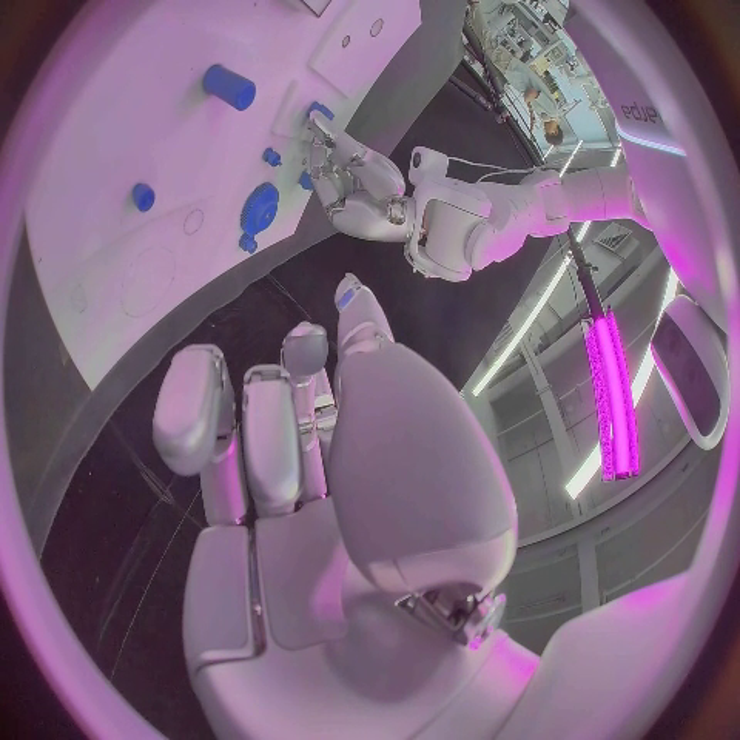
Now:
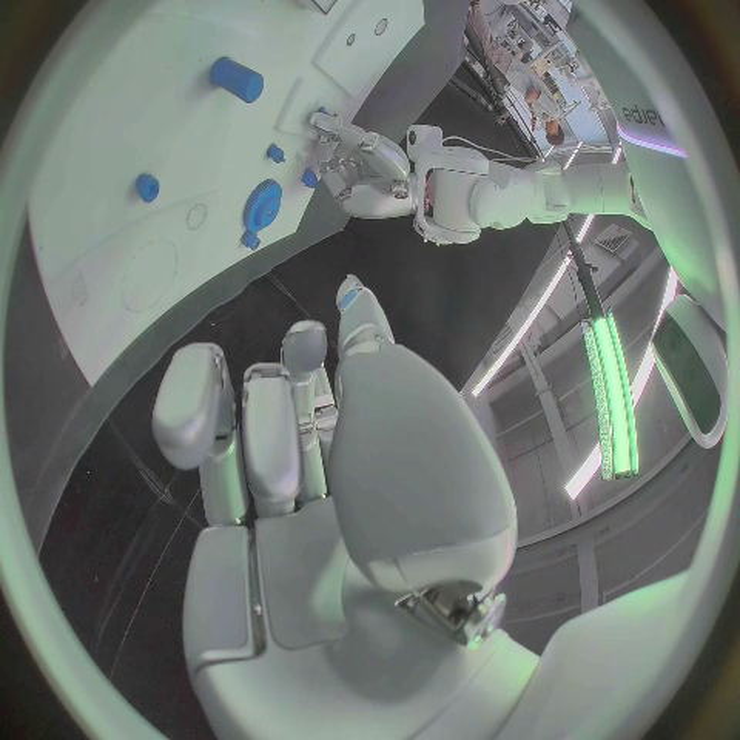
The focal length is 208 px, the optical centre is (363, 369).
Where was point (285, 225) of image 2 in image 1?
[283, 228]
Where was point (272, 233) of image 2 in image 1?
[269, 236]
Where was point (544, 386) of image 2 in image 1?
[545, 385]
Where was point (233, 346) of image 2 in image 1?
[233, 346]
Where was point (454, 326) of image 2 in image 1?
[453, 325]
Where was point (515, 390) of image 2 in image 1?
[516, 390]
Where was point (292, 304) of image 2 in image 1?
[291, 305]
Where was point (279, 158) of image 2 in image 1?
[276, 161]
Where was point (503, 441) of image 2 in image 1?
[503, 441]
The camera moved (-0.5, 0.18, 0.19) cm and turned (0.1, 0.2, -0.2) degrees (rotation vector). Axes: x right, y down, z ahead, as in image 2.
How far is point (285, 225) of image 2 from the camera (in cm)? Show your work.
Match in image 1: (283, 228)
Lens distortion: too large to triangulate
Estimated depth ≈ 33.1 cm
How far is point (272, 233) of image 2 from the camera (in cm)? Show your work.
Match in image 1: (269, 236)
Lens distortion: too large to triangulate
Estimated depth ≈ 30.4 cm
